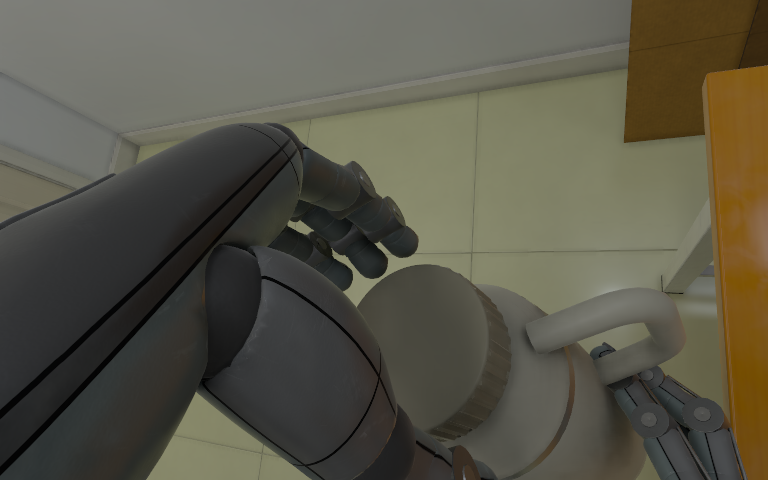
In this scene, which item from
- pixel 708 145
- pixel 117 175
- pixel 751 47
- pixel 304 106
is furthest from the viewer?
pixel 304 106

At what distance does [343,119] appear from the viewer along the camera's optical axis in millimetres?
1583

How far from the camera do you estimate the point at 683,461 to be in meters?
0.220

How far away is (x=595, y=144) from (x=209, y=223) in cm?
129.0

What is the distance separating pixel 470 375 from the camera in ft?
0.561

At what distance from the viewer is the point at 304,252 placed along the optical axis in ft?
0.732

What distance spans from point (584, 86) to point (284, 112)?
96.6 cm

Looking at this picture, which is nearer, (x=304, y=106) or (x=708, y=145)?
(x=708, y=145)

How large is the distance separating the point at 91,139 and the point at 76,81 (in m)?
0.317

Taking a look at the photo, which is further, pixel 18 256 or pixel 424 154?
pixel 424 154

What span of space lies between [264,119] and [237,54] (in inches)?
13.70

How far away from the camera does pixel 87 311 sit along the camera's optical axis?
0.062 meters

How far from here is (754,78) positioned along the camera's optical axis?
419mm

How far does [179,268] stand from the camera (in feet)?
0.252

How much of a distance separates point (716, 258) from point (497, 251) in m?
0.836

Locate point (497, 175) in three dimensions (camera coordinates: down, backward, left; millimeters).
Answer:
(-182, -1297, -320)

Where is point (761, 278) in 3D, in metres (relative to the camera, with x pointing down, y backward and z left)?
(0.031, -0.377, -0.309)

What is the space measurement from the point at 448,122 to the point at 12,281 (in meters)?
1.419

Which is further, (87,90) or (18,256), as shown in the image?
(87,90)

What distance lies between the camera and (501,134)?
1327 millimetres

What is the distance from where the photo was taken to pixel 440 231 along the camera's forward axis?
1322 millimetres

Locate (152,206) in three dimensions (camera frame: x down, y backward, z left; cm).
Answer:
(-0.6, -8.2, 4.1)

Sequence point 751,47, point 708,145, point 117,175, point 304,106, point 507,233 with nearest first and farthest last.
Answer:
point 117,175, point 708,145, point 751,47, point 507,233, point 304,106
